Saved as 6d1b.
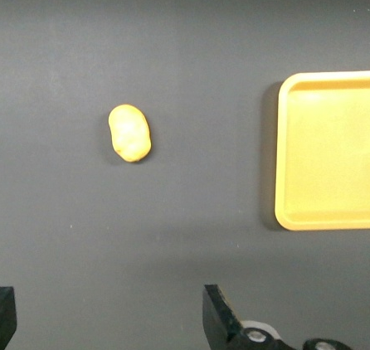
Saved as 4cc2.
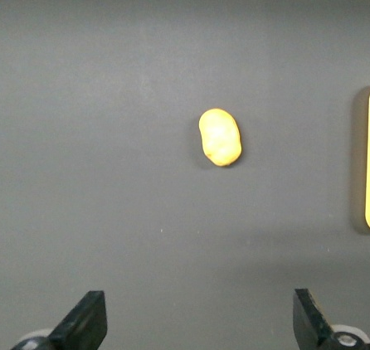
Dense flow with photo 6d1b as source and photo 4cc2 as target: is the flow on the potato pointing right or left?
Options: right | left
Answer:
right
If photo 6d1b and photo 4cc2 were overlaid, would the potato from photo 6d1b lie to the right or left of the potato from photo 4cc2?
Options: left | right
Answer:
left
